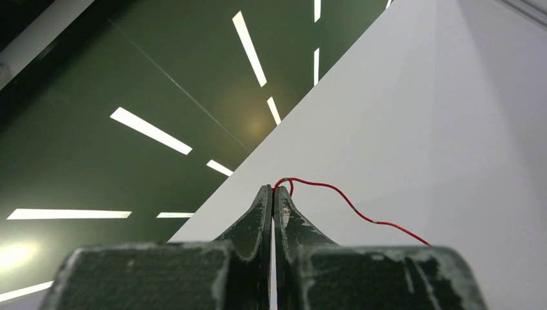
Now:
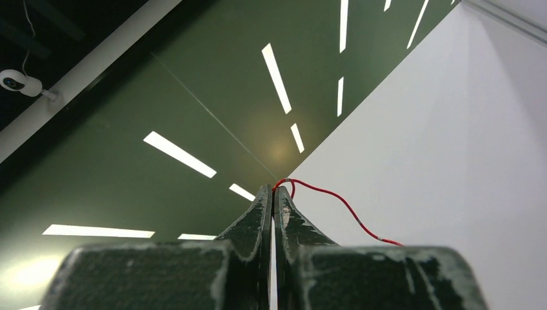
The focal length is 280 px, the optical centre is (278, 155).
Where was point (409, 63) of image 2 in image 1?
[381, 30]
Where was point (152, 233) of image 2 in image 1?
[128, 213]
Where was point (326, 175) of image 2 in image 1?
[298, 147]
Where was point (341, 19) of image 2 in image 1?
out of view
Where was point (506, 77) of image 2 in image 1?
[476, 43]
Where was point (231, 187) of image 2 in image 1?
[208, 163]
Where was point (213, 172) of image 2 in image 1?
[189, 148]
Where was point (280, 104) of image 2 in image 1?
[255, 77]
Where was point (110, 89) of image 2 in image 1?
[68, 62]
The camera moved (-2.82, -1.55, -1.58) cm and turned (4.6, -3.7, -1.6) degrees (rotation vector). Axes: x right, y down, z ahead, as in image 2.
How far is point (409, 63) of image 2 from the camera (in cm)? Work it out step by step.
In image 1: (381, 30)
Lens distortion: small
Corrected for the turn = (381, 30) rotated by (-4.6, 3.7, 1.6) degrees = (402, 56)
Shift in x = 402 - 409 = -7 px, too small to triangulate
Depth by eye ≈ 83.3 cm
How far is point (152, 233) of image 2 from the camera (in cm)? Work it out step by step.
In image 1: (128, 213)
Lens distortion: small
Corrected for the turn = (128, 213) rotated by (-4.6, 3.7, 1.6) degrees = (146, 231)
Shift in x = 146 - 152 = -6 px, too small to triangulate
Depth by eye ≈ 136.8 cm
